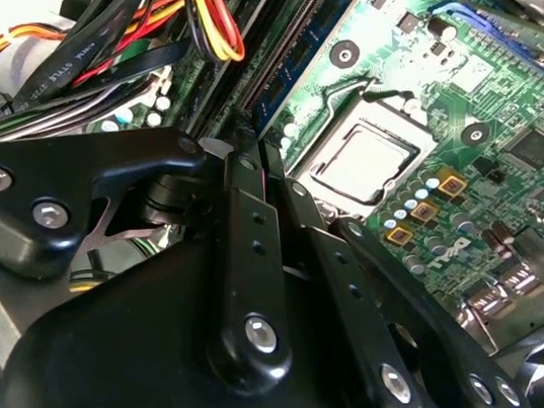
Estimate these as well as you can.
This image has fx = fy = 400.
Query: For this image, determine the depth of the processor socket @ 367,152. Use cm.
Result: 18.2 cm
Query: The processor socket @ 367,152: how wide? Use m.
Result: 0.054 m
